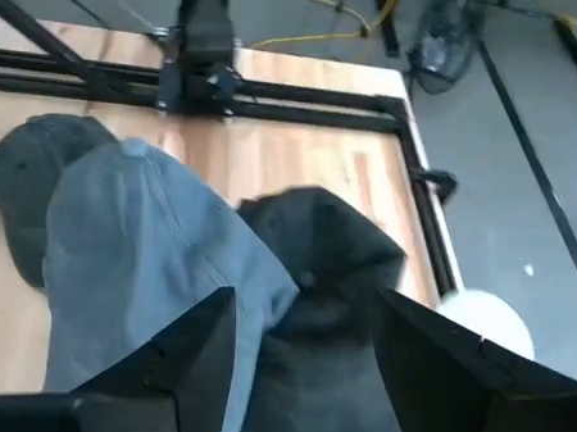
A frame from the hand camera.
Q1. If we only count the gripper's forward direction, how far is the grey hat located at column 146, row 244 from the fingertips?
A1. The grey hat located at column 146, row 244 is 15.7 centimeters ahead.

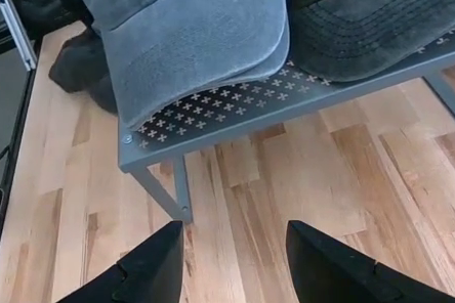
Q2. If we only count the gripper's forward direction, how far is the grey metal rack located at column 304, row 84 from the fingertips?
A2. The grey metal rack located at column 304, row 84 is 15.4 centimeters ahead.

